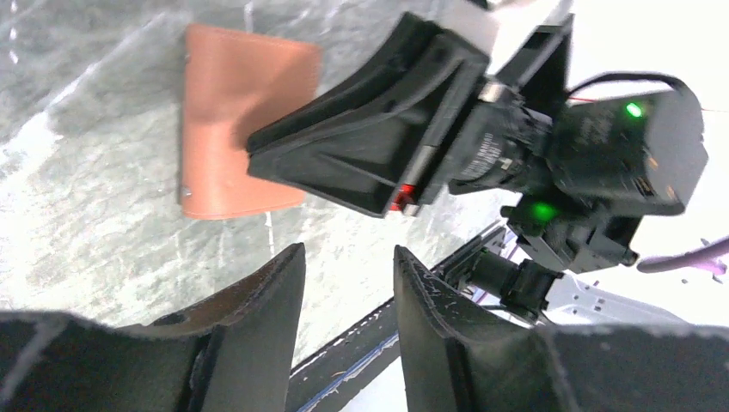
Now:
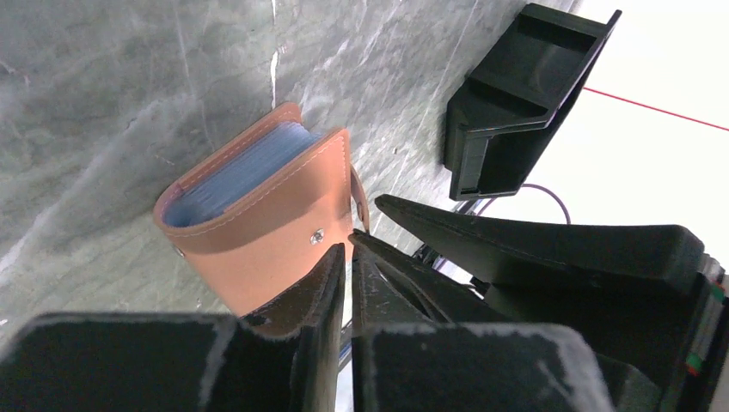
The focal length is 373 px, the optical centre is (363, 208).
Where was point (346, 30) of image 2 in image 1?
[306, 1]
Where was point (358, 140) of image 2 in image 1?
hidden
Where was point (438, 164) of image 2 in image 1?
hidden
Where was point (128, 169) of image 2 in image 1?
[146, 55]
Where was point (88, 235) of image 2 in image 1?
[117, 94]
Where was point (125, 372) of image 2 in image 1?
on the gripper
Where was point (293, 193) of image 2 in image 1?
[255, 85]
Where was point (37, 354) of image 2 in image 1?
on the gripper
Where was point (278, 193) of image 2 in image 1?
[241, 78]
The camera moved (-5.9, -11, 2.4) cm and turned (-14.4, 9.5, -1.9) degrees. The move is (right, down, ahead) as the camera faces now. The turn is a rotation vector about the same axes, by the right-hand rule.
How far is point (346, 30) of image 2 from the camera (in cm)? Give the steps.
Same point in image 1: (306, 1)
Lens distortion: small
Corrected for the turn = (306, 1) rotated by (14.4, -9.5, 1.9) degrees = (231, -163)
Shift in y = -163 - 30 = -193 px
Pixels from centre = -163 - 208 = -371 px
Depth = (focal length * move down - pixels from centre * move ahead) / shift = (373 * (-11) - (-371) * 2.4) / (-193) = (-4103 - (-890.4)) / (-193) = -3212.6 / (-193) = 16.6 cm
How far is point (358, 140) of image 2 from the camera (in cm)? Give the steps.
Same point in image 1: hidden, so can't triangulate
Estimated depth ~ 22.4 cm
